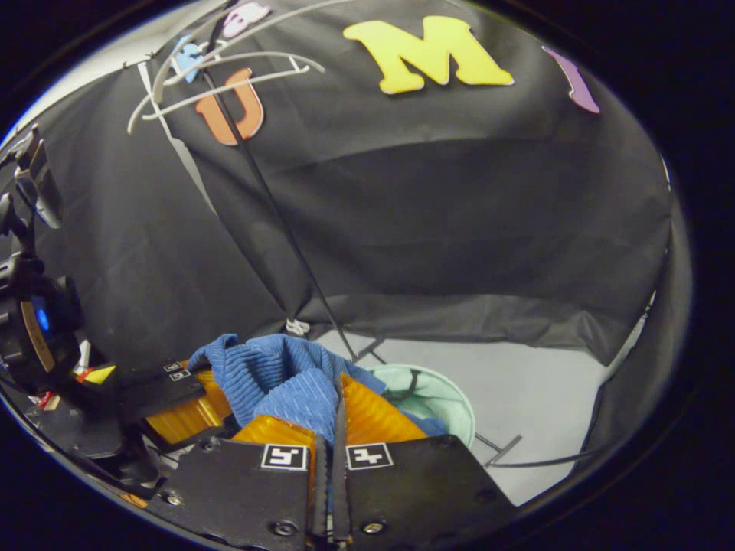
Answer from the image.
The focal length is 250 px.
### the depth at the thin black stand pole at (279, 214) (centimeters)? Answer in a sentence.
By my estimate, the thin black stand pole at (279, 214) is 62.9 cm from the camera.

### Between the spot at pixel (318, 177) and the spot at pixel (185, 378), what's closest to the camera? Answer in a sentence.
Checking the spot at pixel (318, 177) against the spot at pixel (185, 378), the one with less depth is the spot at pixel (185, 378).

### What's the range from the camera to the spot at pixel (514, 322) (centimeters)? Answer in a sentence.
Along the camera's viewing axis, the spot at pixel (514, 322) is 85.0 cm out.

### Pick the nearer of the spot at pixel (465, 376) and the spot at pixel (471, 171). Answer in a sentence.
The nearer to the camera, of the spot at pixel (465, 376) and the spot at pixel (471, 171), is the spot at pixel (471, 171).

### Camera-to-spot at pixel (198, 199) range (centimeters)? Answer in a sentence.
The z-distance from the camera to the spot at pixel (198, 199) is 75.0 cm.

